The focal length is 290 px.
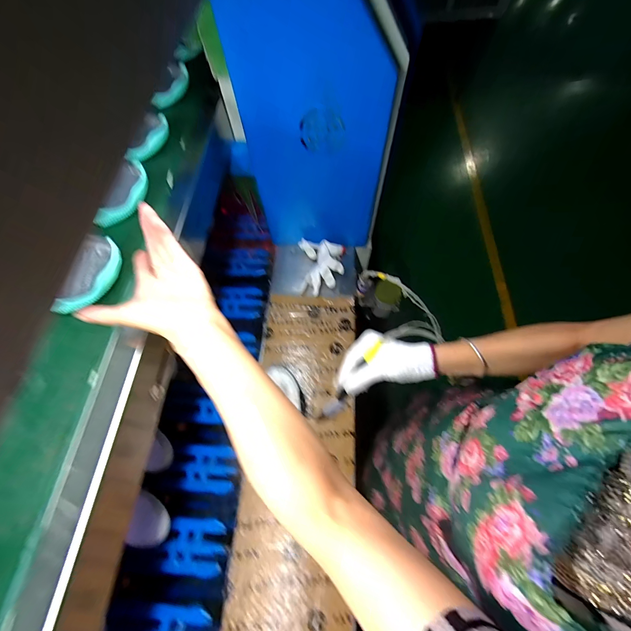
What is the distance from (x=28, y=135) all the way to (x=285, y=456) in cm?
48.2

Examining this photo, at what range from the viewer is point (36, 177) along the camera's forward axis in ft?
1.247

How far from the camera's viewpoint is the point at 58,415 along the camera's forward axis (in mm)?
322

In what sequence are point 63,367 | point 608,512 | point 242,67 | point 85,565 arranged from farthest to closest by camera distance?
point 85,565, point 242,67, point 63,367, point 608,512

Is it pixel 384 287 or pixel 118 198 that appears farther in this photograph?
pixel 384 287

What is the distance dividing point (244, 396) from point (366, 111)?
56.5 cm

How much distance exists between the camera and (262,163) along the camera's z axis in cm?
63.4

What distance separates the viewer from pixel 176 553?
2.001 ft

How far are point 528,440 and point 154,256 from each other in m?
0.416

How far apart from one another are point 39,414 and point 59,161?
12.42 inches

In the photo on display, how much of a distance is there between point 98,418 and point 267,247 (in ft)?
2.526

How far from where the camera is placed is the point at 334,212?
80.2 centimetres

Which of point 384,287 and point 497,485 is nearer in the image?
point 497,485

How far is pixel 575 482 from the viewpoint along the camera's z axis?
0.592ft

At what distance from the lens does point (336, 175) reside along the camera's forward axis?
68.8 centimetres

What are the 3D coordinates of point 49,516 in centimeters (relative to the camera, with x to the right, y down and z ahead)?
(-25.3, 19.1, 28.4)

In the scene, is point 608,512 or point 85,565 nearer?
point 608,512

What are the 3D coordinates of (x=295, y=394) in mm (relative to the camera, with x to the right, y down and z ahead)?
(-45, 179, 663)

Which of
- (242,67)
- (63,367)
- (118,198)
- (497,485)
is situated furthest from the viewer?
(242,67)

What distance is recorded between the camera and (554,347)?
38.4cm

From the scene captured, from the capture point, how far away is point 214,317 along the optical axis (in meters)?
0.314

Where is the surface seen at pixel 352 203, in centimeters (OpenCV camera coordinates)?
(10.0, -30.2, 78.1)

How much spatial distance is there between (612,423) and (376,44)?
22.28 inches
